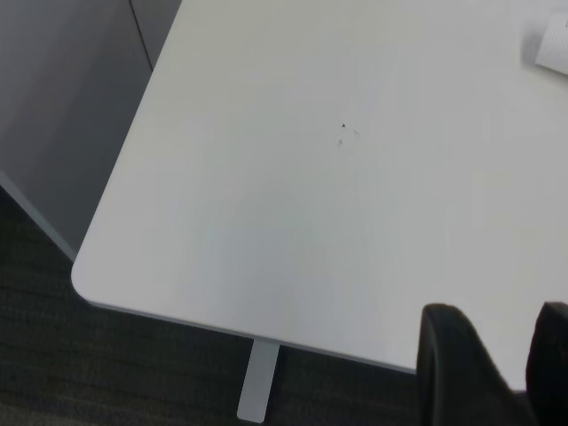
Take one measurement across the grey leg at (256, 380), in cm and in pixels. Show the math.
Actual size ≈ 6.0 cm
Edges: (245, 378), (270, 384)
Size in pixels = sqrt((270 - 245)^2 + (384 - 378)^2) = 26 px
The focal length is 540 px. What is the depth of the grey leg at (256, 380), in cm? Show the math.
Distance = focal length * actual size / size in pixels = 540 * 6.0 / 26 = 124.6 cm
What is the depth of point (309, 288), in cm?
49.0
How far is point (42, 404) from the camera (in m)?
1.286
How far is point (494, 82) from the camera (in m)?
0.589
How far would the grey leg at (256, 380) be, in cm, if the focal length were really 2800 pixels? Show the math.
Distance = focal length * actual size / size in pixels = 2800 * 6.0 / 26 = 646.2 cm
